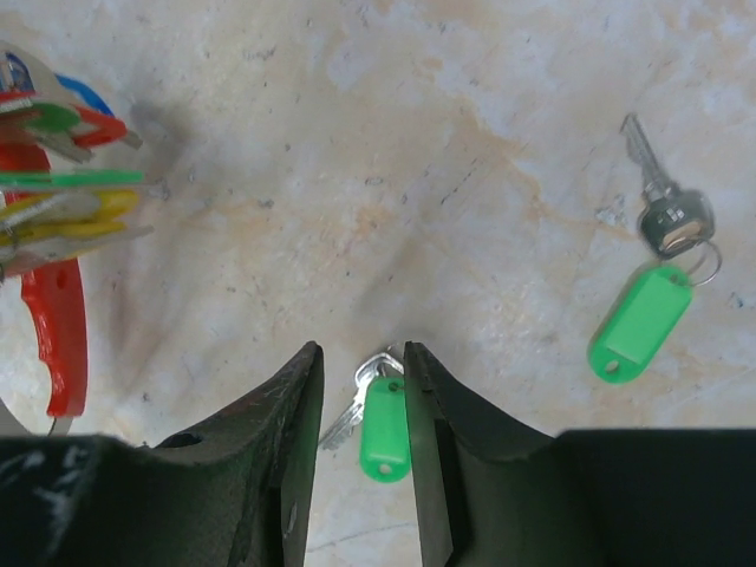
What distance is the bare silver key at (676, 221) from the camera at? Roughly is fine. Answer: Estimated at 17 cm.
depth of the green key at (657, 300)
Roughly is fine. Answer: 17 cm, roughly.
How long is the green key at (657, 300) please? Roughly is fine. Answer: Roughly 5 cm.
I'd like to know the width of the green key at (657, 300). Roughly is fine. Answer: Something like 2 cm.
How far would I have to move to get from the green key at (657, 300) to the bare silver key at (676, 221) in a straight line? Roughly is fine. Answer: Looks like 3 cm.
